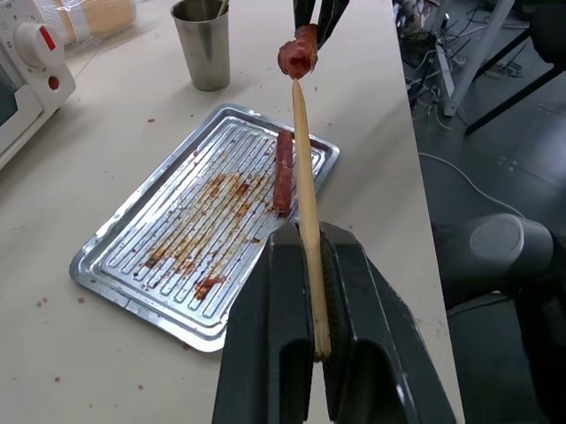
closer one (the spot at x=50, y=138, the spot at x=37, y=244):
the spot at x=37, y=244
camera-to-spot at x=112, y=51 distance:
48.4 cm
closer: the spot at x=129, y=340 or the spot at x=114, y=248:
the spot at x=129, y=340
